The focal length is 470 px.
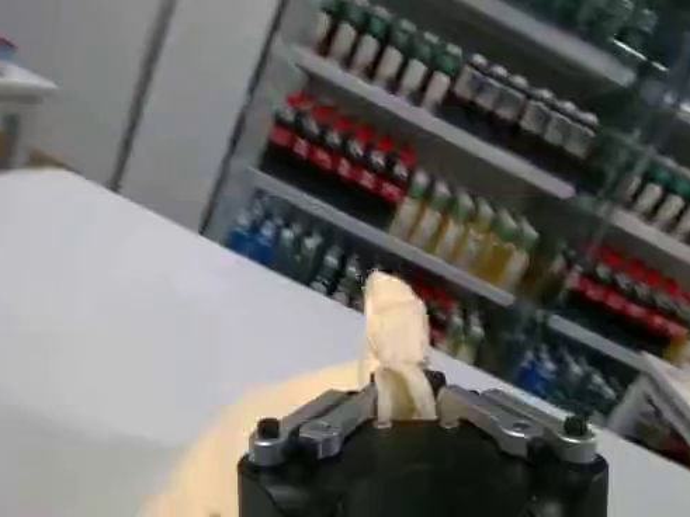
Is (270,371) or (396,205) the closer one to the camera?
(270,371)

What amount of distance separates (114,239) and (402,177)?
933 mm

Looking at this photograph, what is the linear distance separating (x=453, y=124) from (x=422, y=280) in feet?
1.617

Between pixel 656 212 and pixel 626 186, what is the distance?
26.1 centimetres

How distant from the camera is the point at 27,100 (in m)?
0.978

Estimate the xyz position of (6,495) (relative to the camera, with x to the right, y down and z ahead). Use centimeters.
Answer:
(-18.0, 12.7, 25.9)

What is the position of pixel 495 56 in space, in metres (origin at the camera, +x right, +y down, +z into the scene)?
(0.502, -0.671, 1.513)

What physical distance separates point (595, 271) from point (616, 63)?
59.4 centimetres

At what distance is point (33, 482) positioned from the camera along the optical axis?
0.270 m

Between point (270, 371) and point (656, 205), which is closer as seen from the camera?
point (270, 371)

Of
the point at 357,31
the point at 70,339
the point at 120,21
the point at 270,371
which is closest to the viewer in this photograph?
the point at 70,339

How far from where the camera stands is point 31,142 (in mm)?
1040

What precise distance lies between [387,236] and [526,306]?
17.73 inches

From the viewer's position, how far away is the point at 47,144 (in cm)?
211.5

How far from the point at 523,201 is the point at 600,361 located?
626 mm

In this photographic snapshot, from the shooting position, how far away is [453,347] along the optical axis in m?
1.440

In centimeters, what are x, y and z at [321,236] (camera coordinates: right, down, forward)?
(-7.6, -7.2, 155.5)

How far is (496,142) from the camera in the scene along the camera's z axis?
133.1 centimetres

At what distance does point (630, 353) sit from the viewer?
1.350 m

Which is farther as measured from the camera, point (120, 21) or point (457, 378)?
point (120, 21)

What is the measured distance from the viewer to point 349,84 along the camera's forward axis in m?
1.294

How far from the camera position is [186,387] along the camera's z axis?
385 mm

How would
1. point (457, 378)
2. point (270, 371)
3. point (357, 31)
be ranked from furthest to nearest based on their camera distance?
point (357, 31) → point (457, 378) → point (270, 371)
